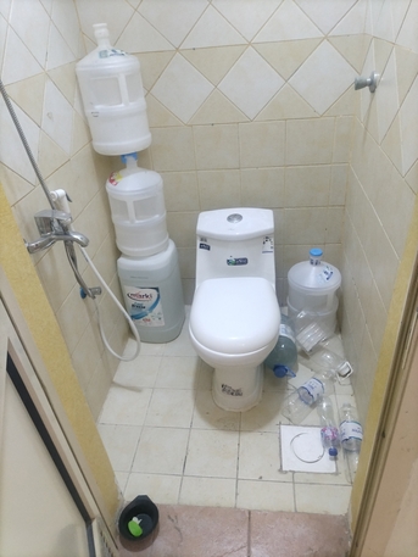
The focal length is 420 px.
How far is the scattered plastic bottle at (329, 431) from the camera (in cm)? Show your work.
Edge pixels: (324, 397), (334, 458)
Real size: about 24.4 cm
Size in pixels = sqrt((334 - 324)^2 + (458 - 397)^2) = 62 px
Depth = focal length * real size / size in pixels = 420 * 24.4 / 62 = 165.3 cm
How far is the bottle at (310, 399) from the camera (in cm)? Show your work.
Edge pixels: (286, 417), (331, 374)
Real size: about 26.8 cm
Size in pixels = sqrt((331 - 286)^2 + (417 - 374)^2) = 62 px
Depth = focal length * real size / size in pixels = 420 * 26.8 / 62 = 181.5 cm
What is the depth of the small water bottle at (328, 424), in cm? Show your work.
Edge pixels: (324, 396), (335, 460)
Real size: about 25.3 cm
Size in pixels = sqrt((335 - 324)^2 + (460 - 396)^2) = 65 px
Depth = focal length * real size / size in pixels = 420 * 25.3 / 65 = 163.5 cm
